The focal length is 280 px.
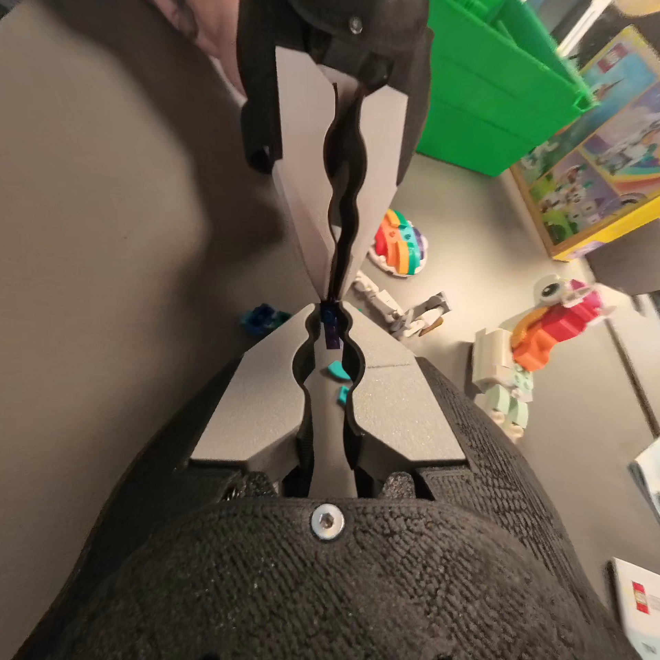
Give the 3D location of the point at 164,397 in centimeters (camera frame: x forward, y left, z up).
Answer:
(12.4, 7.4, -3.0)

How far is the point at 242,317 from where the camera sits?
0.470 ft

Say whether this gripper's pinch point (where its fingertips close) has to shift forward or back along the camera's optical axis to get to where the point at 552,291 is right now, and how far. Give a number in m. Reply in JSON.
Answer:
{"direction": "forward", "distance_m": 0.026}

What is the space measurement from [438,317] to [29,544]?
0.736 feet

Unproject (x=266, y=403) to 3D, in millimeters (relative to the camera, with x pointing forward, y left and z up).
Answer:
(79, 18, -21)

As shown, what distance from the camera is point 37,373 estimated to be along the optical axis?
11.0 centimetres

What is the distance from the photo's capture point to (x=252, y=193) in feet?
0.619

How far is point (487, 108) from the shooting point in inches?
10.63

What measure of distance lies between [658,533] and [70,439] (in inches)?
16.26

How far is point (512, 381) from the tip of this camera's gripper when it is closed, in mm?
124

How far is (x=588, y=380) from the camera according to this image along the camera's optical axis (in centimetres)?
27.5

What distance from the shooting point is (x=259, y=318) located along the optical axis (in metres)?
0.146

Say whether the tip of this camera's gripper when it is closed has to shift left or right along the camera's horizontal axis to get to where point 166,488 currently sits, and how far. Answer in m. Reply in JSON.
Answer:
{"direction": "left", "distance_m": 0.034}

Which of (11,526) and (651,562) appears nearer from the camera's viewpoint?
(11,526)

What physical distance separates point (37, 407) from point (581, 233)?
1.540ft

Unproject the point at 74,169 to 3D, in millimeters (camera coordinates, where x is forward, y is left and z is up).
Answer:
(145, 134, 84)

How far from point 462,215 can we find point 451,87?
110mm

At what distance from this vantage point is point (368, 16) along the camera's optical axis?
0.116 metres

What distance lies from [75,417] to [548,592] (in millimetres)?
150

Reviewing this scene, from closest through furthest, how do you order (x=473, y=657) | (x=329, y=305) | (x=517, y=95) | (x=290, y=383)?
(x=473, y=657)
(x=290, y=383)
(x=329, y=305)
(x=517, y=95)

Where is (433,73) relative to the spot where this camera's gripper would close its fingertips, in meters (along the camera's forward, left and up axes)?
(0.080, -0.088, 0.203)

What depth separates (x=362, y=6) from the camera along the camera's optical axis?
11.4cm

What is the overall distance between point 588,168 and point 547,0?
7.827 feet

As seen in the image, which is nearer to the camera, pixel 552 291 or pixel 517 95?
pixel 552 291

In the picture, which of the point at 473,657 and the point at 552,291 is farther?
the point at 552,291

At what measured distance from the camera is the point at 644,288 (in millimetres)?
399

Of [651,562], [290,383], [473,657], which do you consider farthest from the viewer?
[651,562]
